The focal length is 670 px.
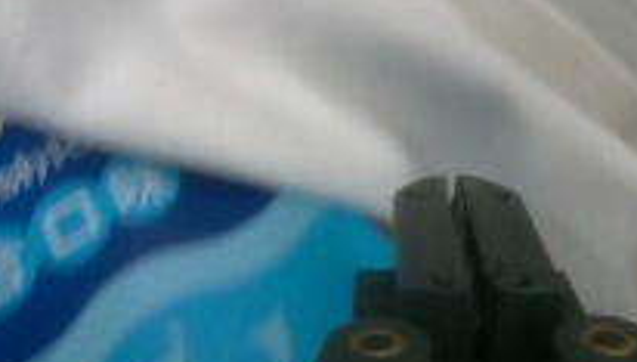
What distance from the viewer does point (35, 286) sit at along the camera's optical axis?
5.19 inches

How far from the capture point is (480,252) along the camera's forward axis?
8.2 centimetres

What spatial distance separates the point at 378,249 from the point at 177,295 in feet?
0.129

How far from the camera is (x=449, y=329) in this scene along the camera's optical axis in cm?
7.6

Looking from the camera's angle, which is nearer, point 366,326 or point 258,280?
point 366,326

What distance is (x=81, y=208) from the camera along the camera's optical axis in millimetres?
140

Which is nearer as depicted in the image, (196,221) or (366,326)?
(366,326)

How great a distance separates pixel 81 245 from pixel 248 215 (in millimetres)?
32

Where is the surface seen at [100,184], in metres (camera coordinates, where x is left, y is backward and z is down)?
(0.044, -0.142, 0.001)

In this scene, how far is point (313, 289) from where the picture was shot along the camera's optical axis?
13.3 cm

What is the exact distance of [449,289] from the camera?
77 millimetres

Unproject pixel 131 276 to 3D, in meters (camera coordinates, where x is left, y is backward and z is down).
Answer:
(0.035, -0.132, 0.018)

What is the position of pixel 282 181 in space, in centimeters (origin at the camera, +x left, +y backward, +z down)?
(0.6, -13.2, 0.0)

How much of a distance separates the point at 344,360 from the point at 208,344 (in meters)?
0.064

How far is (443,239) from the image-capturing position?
8.7 cm

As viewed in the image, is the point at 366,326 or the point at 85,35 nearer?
the point at 366,326

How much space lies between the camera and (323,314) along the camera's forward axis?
0.427 feet

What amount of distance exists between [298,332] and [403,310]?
0.177 ft

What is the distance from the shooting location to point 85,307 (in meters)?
0.129

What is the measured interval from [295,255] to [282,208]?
1.0 centimetres

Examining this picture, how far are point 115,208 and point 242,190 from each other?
0.027 metres
